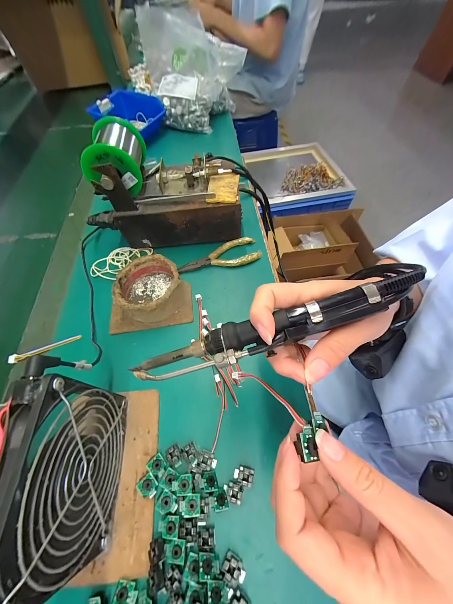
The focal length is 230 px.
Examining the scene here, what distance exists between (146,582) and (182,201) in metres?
0.388

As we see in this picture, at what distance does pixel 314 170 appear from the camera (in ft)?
3.520

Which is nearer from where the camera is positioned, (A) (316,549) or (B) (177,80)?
(A) (316,549)

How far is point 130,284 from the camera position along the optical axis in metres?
0.319

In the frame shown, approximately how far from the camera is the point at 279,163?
1128mm

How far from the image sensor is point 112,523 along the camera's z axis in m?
0.200

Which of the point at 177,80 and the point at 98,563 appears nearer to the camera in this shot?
the point at 98,563

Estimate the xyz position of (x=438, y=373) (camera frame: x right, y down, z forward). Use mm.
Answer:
(185, 63, 198)

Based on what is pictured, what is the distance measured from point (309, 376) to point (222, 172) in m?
0.301

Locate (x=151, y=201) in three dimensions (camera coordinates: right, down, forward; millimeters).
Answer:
(-105, -140, 315)

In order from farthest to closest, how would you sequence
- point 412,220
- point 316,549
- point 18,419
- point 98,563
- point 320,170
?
point 412,220 → point 320,170 → point 98,563 → point 18,419 → point 316,549

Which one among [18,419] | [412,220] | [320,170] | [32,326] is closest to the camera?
[18,419]

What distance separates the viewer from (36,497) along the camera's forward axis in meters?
0.129

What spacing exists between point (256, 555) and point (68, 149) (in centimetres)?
95.5

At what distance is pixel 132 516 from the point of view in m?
0.203

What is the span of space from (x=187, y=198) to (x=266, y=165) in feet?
3.311

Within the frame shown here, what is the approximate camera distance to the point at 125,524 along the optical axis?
0.657 ft

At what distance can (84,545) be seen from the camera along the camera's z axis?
0.161m

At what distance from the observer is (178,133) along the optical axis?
0.555m

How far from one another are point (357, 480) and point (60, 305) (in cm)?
38.0

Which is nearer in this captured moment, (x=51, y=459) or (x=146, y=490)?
(x=51, y=459)

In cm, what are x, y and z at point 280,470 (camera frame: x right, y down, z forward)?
(2.9, 9.1, 12.2)

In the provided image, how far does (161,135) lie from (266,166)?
0.699 metres
